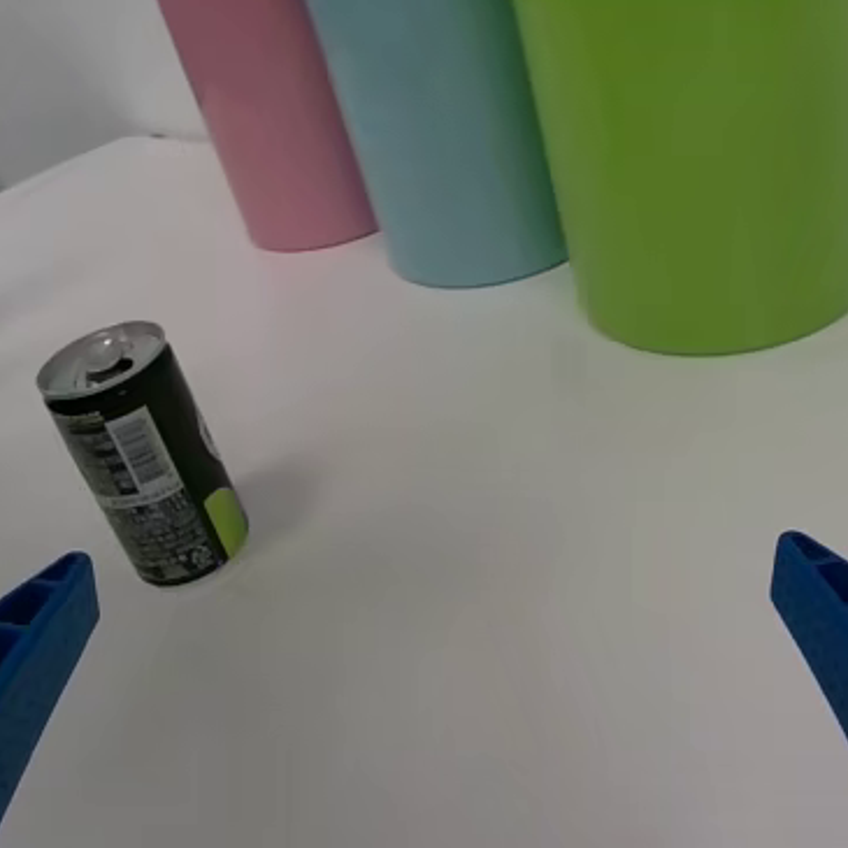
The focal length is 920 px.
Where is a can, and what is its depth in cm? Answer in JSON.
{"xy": [126, 410], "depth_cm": 34.4}
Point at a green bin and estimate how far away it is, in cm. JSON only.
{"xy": [693, 49], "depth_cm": 36.7}
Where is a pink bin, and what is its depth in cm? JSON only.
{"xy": [235, 12], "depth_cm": 58.4}
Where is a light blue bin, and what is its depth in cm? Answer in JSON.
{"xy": [417, 33], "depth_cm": 48.2}
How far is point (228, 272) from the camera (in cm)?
67.6
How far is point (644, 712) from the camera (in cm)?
28.3
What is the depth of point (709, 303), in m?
0.425
